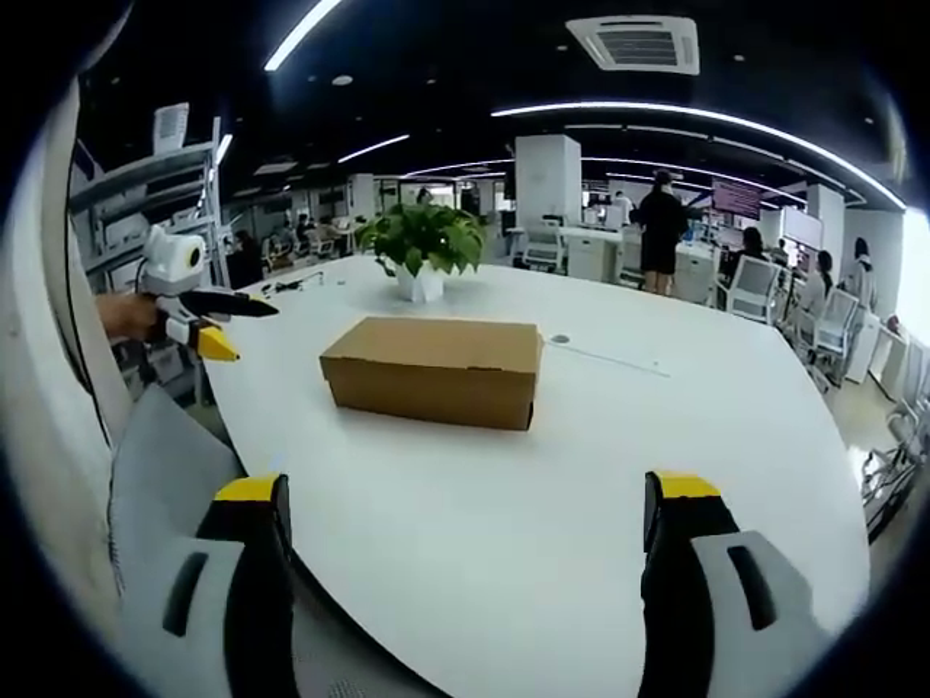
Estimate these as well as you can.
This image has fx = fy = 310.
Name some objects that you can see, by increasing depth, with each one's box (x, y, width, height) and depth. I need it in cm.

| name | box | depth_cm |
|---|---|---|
| brown cardboard box | [320, 317, 222, 113] | 37.2 |
| green potted plant | [356, 204, 128, 98] | 79.4 |
| white office desk | [616, 228, 103, 77] | 219.9 |
| gray office chair | [618, 230, 27, 59] | 277.7 |
| white office desk | [558, 225, 65, 59] | 292.9 |
| gray office chair | [522, 221, 43, 52] | 328.5 |
| gray office chair | [310, 236, 24, 23] | 520.1 |

